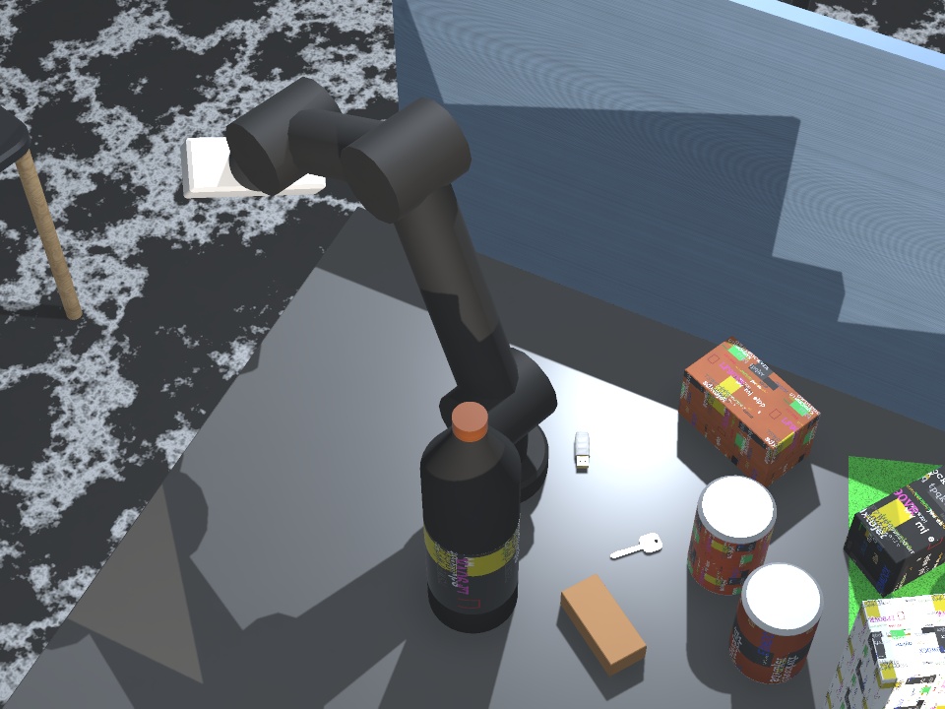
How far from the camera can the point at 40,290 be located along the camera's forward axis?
3.055 metres

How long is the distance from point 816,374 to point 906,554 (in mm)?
432

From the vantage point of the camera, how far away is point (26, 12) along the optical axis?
11.422 ft

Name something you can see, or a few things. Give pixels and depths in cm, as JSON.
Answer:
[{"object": "plug", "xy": [582, 449], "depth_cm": 173.6}, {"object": "can", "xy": [775, 622], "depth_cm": 150.7}]

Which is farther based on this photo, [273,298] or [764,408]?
[273,298]

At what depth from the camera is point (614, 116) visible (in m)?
1.817

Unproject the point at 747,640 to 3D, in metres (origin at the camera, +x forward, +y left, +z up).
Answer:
(1.544, -0.252, -0.262)

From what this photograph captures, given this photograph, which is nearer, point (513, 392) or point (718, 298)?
point (513, 392)

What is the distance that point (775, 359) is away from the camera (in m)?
2.007

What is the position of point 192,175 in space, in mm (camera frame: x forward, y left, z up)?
(1687, 280, 179)

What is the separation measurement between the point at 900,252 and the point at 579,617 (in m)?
0.526

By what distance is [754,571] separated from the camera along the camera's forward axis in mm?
1540

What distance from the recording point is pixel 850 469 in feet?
5.674

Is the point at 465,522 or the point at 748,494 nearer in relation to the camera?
the point at 465,522

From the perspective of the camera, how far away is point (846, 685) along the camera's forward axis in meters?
1.481

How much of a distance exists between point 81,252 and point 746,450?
174.9 cm

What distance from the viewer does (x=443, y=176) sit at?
1.471 metres

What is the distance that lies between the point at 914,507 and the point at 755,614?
22.2 cm
